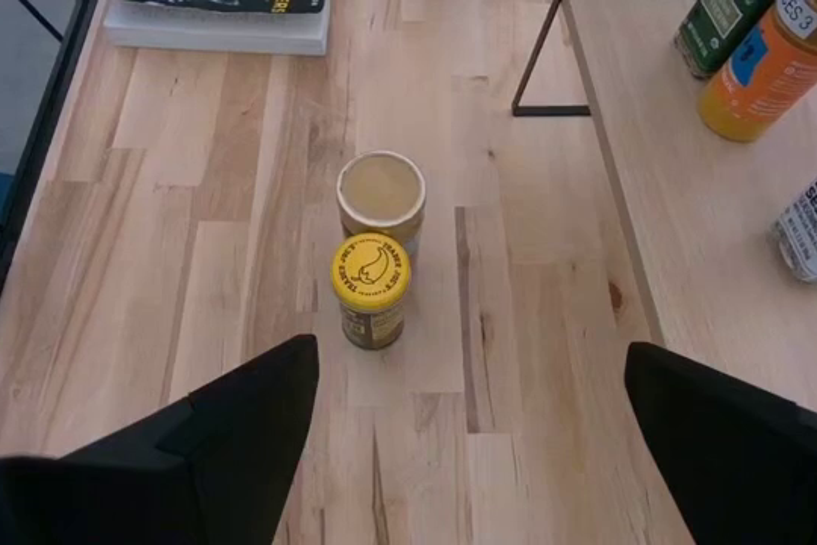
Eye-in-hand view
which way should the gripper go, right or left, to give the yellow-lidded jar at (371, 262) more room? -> right
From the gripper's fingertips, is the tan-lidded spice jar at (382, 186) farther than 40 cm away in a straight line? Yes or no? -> No
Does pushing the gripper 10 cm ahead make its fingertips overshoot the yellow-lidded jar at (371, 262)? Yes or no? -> No
